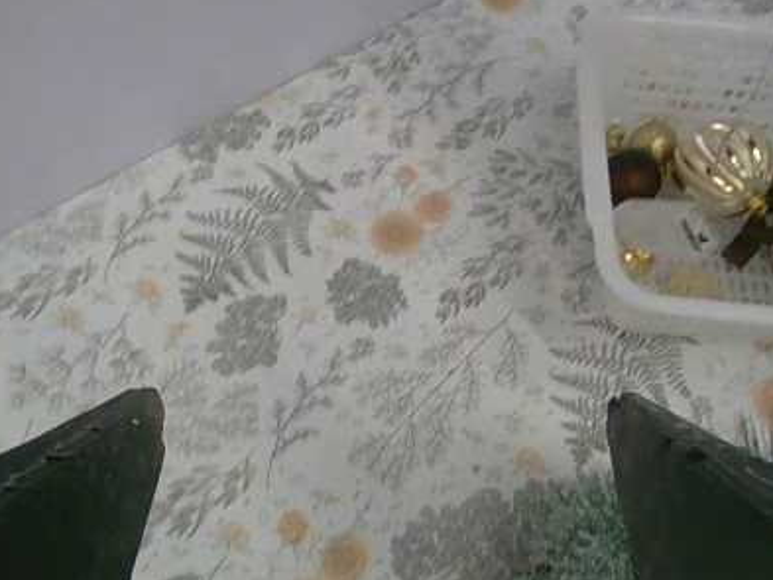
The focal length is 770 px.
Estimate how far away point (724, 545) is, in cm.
9.8
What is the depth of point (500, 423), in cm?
53.7
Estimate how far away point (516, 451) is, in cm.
52.8
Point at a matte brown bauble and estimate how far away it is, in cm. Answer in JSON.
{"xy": [634, 168], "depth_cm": 58.9}
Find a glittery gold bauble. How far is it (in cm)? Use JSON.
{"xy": [726, 166], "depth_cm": 56.5}
